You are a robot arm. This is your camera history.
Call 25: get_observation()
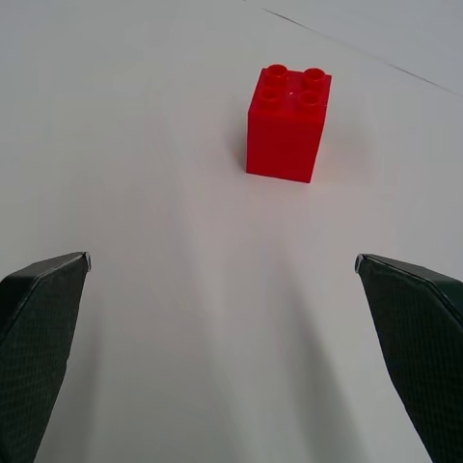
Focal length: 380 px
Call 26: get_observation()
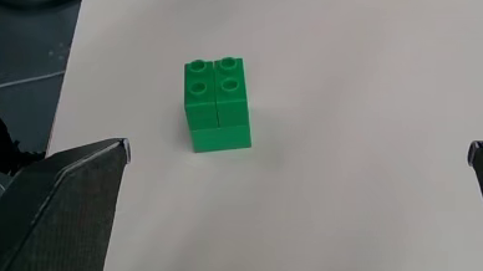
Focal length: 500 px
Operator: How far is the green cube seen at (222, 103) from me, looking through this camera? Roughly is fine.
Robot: 0.23m
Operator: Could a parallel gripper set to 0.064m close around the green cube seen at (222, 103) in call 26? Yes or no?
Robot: yes
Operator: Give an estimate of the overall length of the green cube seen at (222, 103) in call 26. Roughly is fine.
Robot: 0.04m
